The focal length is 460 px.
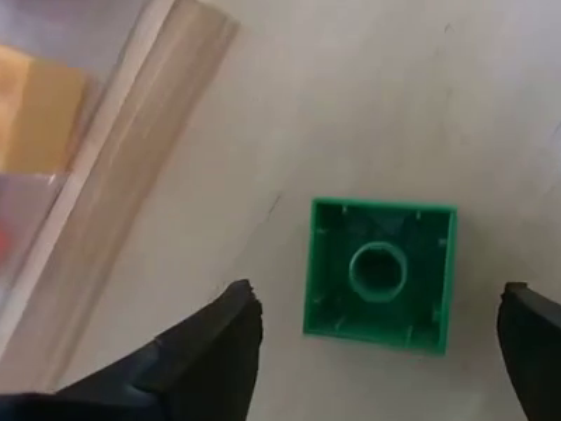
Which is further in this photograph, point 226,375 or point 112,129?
point 112,129

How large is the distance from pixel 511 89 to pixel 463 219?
35mm

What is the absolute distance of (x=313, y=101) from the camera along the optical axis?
0.125 meters

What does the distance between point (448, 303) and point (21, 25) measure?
15.3 centimetres

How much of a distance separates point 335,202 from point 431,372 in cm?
5.3

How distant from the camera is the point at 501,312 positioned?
9.7 cm

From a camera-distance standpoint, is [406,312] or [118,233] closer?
[406,312]

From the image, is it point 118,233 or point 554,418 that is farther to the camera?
point 118,233

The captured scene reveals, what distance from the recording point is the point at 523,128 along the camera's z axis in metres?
0.107

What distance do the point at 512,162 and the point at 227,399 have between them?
0.282 feet

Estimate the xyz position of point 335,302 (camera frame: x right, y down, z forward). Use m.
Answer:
(0.015, 0.025, 0.121)

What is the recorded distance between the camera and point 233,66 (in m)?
0.132

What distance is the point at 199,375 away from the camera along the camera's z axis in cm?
7.0

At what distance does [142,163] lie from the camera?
144mm

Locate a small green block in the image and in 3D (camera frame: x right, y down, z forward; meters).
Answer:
(380, 274), at (0.027, 0.017, 0.117)

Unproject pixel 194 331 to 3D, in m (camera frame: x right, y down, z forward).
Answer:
(-0.015, 0.021, 0.080)

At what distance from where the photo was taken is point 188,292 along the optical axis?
0.140m

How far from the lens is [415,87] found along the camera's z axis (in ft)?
0.380
